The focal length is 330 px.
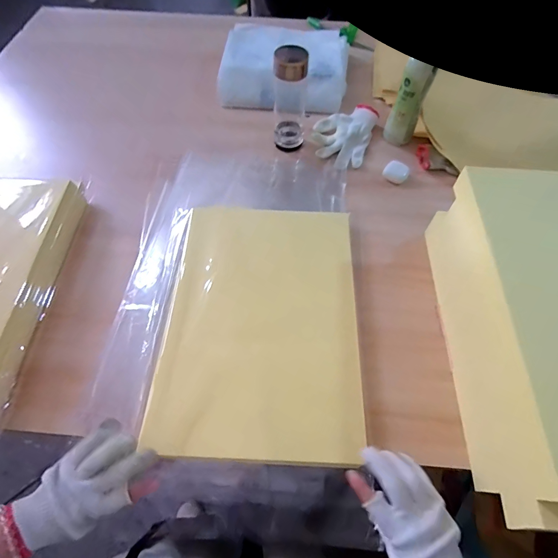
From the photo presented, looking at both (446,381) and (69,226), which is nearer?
(446,381)

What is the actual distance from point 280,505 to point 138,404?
23.8 centimetres

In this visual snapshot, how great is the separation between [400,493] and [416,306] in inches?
11.13

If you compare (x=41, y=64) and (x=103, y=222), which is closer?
(x=103, y=222)

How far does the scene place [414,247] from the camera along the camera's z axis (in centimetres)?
61.2

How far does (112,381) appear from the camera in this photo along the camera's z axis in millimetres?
487

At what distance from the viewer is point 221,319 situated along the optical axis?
506 mm

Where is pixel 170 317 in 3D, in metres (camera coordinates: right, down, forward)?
(-0.172, 0.061, 0.522)

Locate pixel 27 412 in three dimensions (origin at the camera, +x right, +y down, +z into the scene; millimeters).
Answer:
(-370, 197, 484)

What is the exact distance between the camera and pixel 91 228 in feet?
2.07

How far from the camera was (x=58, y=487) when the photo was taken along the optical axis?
15.28 inches

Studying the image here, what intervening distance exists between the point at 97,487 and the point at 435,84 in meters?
0.88

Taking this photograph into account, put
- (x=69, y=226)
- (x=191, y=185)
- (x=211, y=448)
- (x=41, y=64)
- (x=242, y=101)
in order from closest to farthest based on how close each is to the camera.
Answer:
(x=211, y=448) < (x=69, y=226) < (x=191, y=185) < (x=242, y=101) < (x=41, y=64)

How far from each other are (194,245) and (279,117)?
34.3cm

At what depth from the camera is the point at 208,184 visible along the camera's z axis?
0.68m

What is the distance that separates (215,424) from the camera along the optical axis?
0.45 m

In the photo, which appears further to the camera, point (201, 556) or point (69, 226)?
point (69, 226)

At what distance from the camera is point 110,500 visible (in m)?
0.39

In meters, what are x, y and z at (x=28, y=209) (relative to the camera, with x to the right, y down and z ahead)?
(-0.486, -0.135, 0.641)

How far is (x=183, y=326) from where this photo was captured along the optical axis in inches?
20.00

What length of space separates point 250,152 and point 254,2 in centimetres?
157.0

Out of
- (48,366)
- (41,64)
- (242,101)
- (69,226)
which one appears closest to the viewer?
(48,366)

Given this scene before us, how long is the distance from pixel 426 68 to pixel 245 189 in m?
0.40
